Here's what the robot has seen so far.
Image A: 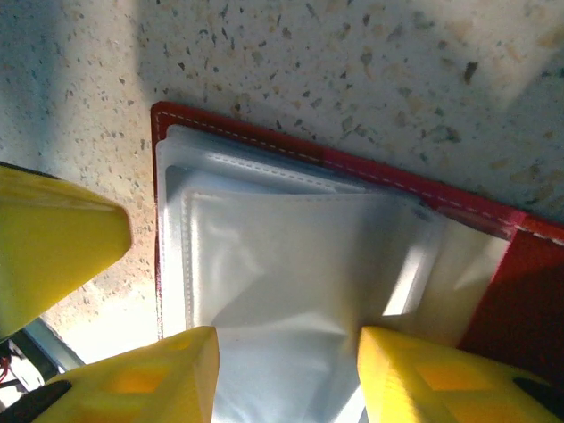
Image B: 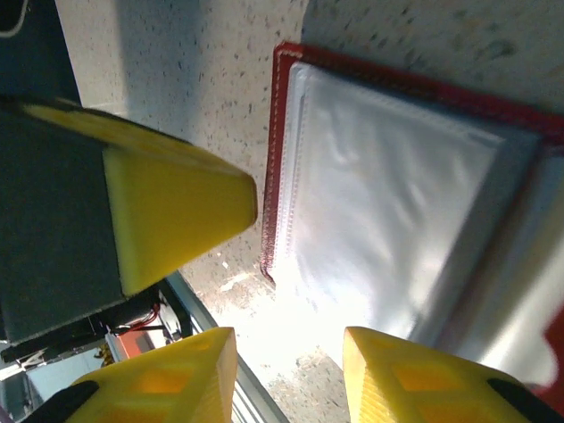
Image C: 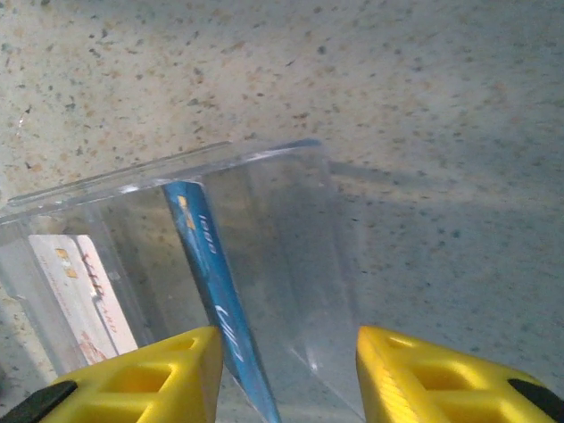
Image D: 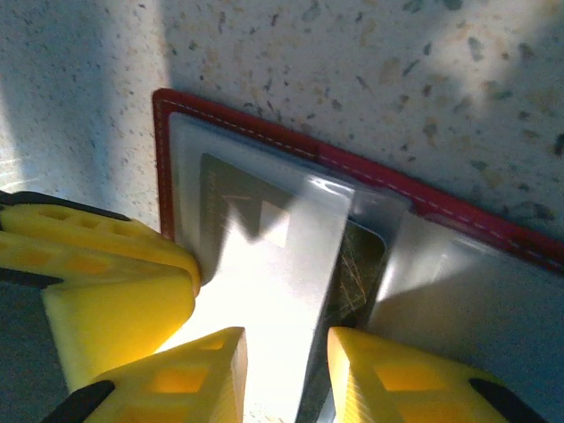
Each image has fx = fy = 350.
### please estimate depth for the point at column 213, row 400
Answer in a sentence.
I'd estimate 5.7 cm.

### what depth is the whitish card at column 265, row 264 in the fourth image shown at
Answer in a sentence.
The camera is 9.6 cm from the whitish card at column 265, row 264 in the fourth image shown.

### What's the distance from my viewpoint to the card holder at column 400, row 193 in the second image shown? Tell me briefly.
Around 8.7 cm.

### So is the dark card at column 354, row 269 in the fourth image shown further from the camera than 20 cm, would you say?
No

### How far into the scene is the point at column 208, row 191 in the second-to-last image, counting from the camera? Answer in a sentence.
It's about 15.1 cm away.

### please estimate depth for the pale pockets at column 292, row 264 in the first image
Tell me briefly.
Around 9.5 cm.

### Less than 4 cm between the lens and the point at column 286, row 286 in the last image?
No

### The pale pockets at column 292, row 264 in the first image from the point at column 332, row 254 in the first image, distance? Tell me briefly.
About 1.2 cm.

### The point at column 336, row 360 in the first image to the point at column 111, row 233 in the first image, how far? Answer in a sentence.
It comes to 7.8 cm.

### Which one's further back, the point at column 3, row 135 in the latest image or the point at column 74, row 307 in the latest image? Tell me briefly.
The point at column 3, row 135 in the latest image.

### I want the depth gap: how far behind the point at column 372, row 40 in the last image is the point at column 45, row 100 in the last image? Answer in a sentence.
I'd say 11.2 cm.

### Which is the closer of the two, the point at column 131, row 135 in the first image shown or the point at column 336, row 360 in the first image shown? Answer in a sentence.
The point at column 336, row 360 in the first image shown is nearer the lens.

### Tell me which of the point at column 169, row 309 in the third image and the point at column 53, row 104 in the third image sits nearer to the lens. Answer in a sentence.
That would be the point at column 53, row 104 in the third image.

